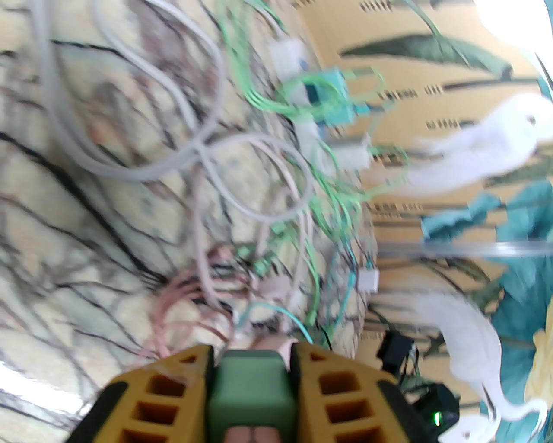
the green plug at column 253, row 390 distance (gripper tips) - 2.5 centimetres
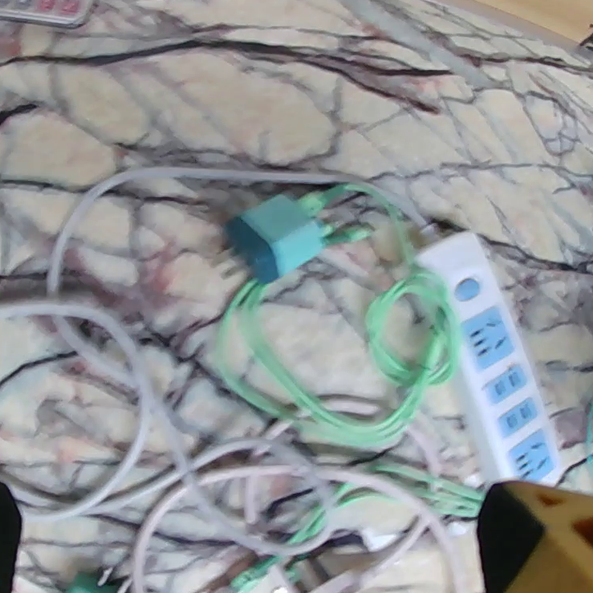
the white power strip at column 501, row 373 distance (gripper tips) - 27.1 centimetres
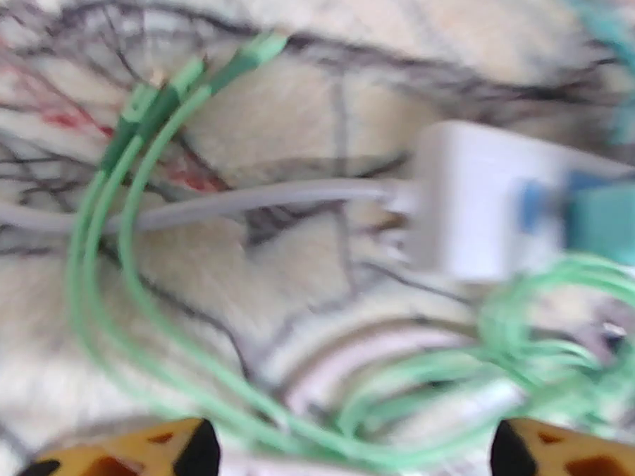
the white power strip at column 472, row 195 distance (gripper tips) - 8.6 centimetres
